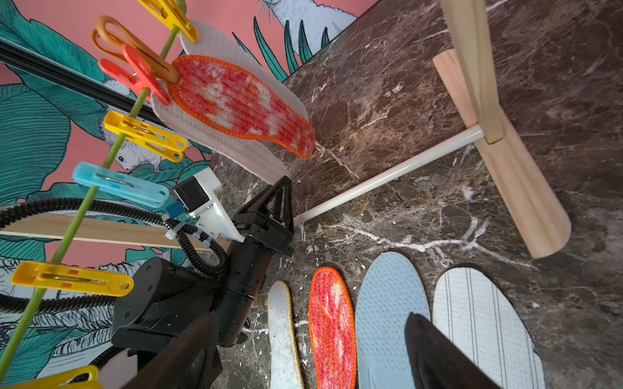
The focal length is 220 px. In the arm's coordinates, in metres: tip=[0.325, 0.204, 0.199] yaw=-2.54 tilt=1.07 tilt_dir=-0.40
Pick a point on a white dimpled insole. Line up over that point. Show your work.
White dimpled insole: at (216, 43)
Spot straight below the gripper: (438, 306)
Error right in the image ≈ -0.120 m
Error up in the image ≈ 0.253 m
Image right, in the arm's axes = (cos(yaw), sin(yaw)) = (cos(-2.54), sin(-2.54)) = (-0.824, -0.566)
Image up, in the arm's axes = (-sin(yaw), cos(yaw)) = (0.566, -0.824)
Move = error right * image right + error up * image up = -0.120 * (-0.824, -0.566) + 0.253 * (0.566, -0.824) = (0.242, -0.141) m
New position = tip + move = (0.325, 0.204) + (0.242, -0.141) = (0.567, 0.063) m
Length of the move = sqrt(0.242^2 + (-0.141)^2) = 0.280 m
Lined up before the move (within 0.02 m)? 0.280 >= 0.02, so no
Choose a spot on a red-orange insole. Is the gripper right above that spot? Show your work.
Red-orange insole: at (236, 100)
Spot straight below the gripper: (438, 306)
Error right in the image ≈ -0.122 m
Error up in the image ≈ 0.200 m
Image right, in the arm's axes = (cos(yaw), sin(yaw)) = (cos(-2.54), sin(-2.54)) = (-0.824, -0.566)
Image up, in the arm's axes = (-sin(yaw), cos(yaw)) = (0.566, -0.824)
Move = error right * image right + error up * image up = -0.122 * (-0.824, -0.566) + 0.200 * (0.566, -0.824) = (0.214, -0.096) m
New position = tip + move = (0.325, 0.204) + (0.214, -0.096) = (0.539, 0.108) m
Length of the move = sqrt(0.214^2 + (-0.096)^2) = 0.235 m
Lined up (within 0.02 m)? 0.235 >= 0.02, so no
